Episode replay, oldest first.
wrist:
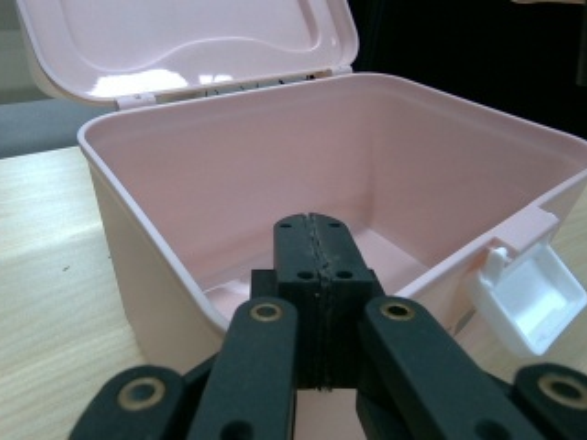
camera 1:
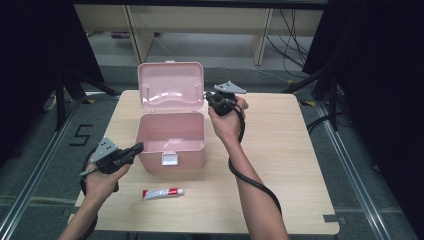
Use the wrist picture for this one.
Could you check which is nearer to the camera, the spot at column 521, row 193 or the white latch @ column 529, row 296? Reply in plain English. Closer: the white latch @ column 529, row 296
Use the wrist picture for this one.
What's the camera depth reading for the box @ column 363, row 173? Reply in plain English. Somewhere near 320 mm.
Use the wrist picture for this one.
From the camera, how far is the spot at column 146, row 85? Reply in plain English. Estimated at 221 mm.
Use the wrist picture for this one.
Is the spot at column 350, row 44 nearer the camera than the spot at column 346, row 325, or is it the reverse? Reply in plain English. The spot at column 346, row 325.
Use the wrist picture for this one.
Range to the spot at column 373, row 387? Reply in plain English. About 74 mm from the camera.
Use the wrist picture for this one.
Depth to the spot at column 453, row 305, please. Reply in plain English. Close to 139 mm.
